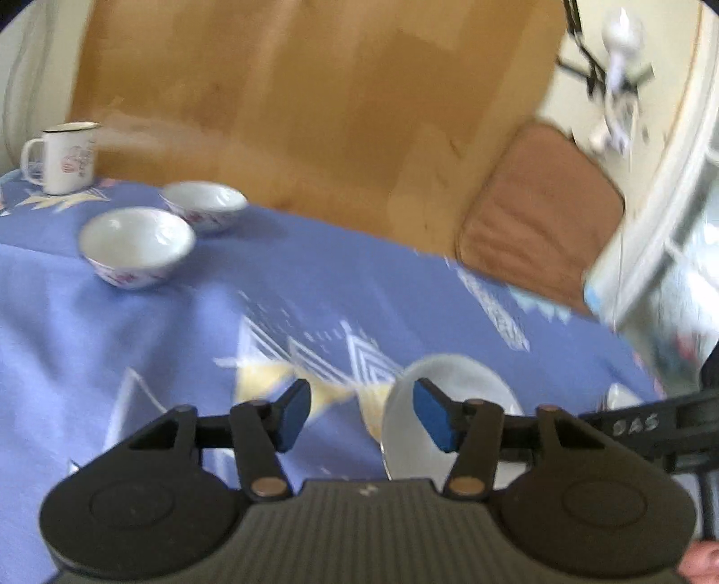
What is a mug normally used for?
A mug is normally used for drinking hot drinks such as tea or coffee.

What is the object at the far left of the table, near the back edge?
It is a white mug with a dark rim and a printed design on its side.

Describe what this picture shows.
A black gripper with blue fingertips is in front of a white, rounded object on a table with a blue patterned cloth, with two bowls and a mug further back.

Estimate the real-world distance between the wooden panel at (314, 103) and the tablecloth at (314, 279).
~28.6 cm.

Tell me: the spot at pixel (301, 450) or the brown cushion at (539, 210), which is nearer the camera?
The spot at pixel (301, 450).

